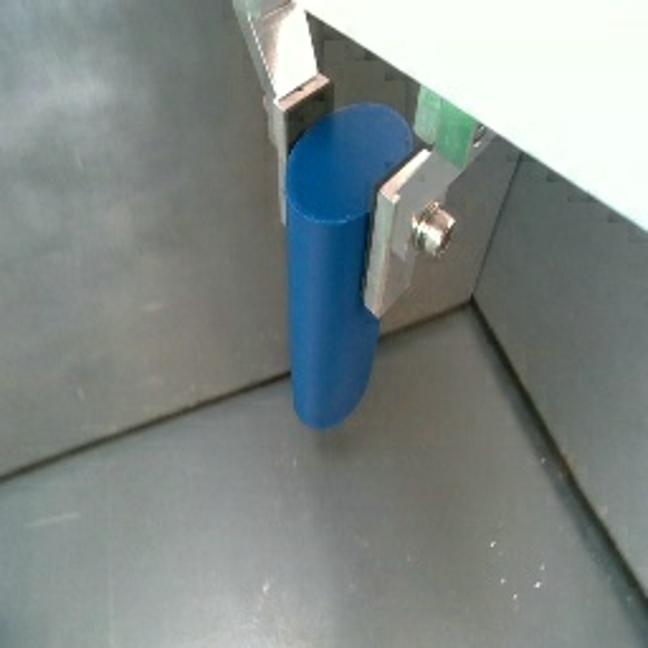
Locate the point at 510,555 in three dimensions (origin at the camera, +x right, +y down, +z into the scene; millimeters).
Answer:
(102, 90, 207)

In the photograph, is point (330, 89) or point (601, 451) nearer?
point (330, 89)

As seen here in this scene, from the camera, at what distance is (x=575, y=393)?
222 mm

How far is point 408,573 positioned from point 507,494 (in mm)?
67

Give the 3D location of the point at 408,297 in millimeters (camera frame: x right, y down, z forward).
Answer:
(62, -15, 266)

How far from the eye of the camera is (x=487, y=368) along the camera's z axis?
0.26 metres

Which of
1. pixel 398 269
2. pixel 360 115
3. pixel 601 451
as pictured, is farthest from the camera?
pixel 601 451

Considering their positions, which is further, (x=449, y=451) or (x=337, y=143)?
(x=449, y=451)

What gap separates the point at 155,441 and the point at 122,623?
74 mm

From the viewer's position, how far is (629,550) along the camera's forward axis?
194 mm

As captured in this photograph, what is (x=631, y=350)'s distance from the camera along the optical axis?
208 mm

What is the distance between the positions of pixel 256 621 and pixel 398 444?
0.11 metres

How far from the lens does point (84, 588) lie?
20.4 centimetres

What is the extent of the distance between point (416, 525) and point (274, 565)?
0.08 metres

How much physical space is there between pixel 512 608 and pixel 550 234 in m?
0.17

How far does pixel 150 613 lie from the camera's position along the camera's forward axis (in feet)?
0.65

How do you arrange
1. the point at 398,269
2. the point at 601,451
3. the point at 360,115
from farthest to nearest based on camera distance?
1. the point at 601,451
2. the point at 360,115
3. the point at 398,269

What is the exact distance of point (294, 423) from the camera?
0.25m

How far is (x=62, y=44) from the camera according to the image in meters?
0.21

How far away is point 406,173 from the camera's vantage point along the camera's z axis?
0.11 meters

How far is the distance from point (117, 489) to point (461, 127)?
228mm

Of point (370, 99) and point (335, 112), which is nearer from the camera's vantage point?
point (335, 112)

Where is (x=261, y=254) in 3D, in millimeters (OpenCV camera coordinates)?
(-33, -33, 241)
